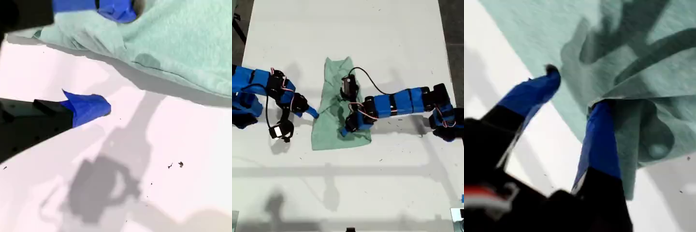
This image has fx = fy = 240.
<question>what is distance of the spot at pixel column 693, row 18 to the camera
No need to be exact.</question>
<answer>approximately 12 centimeters</answer>
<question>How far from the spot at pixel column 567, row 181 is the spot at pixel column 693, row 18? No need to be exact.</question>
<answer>approximately 18 centimeters</answer>
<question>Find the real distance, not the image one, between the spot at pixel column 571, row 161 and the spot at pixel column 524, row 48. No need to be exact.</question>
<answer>approximately 10 centimeters</answer>
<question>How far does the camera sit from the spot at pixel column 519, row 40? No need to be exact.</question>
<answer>approximately 19 centimeters</answer>
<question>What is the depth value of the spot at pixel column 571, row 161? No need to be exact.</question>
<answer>approximately 22 centimeters</answer>
